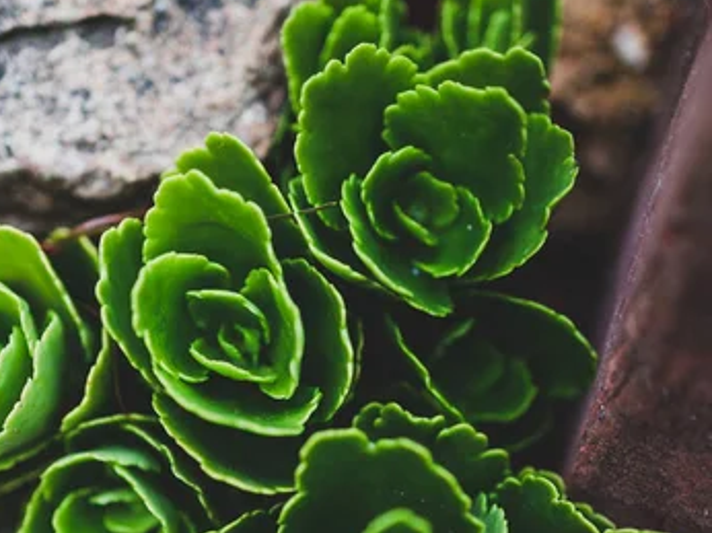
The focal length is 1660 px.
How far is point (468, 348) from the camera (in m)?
0.276
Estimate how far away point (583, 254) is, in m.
0.323
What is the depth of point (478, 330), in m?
0.276
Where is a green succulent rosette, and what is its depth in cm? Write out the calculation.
Pixel: (227, 315)
Endpoints: (182, 159), (280, 488)
Span in pixels = √((280 - 182)² + (488 - 159)²) = 343 px
True span ≈ 5.2 cm
Distance = focal length × true span / span in pixels = 1660 × 5.2 / 343 = 25.2 cm
